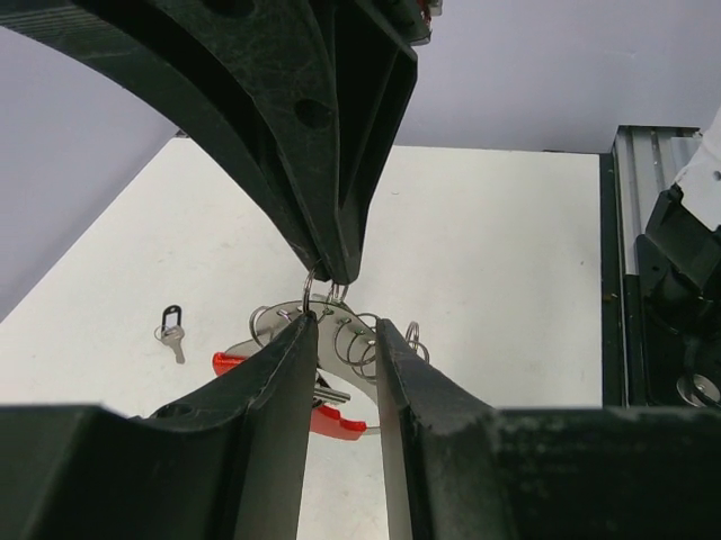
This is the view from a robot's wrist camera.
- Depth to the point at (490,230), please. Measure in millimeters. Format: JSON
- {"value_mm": 526}
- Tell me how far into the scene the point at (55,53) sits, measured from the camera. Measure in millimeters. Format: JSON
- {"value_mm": 601}
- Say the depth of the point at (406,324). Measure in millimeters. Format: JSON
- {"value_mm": 462}
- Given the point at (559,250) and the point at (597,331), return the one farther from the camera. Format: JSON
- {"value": "point at (559,250)"}
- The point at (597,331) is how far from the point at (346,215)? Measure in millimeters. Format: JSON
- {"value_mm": 372}
